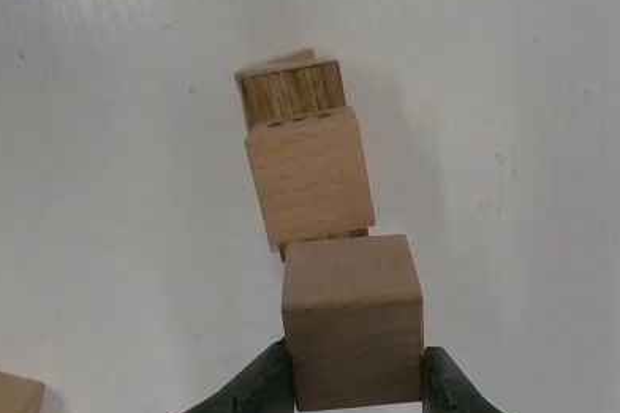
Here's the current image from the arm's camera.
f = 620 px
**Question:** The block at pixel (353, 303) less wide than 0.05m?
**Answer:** Yes

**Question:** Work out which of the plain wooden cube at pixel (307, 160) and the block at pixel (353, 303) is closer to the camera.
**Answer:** The block

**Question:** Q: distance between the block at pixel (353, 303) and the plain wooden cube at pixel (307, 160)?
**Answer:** 0.048m

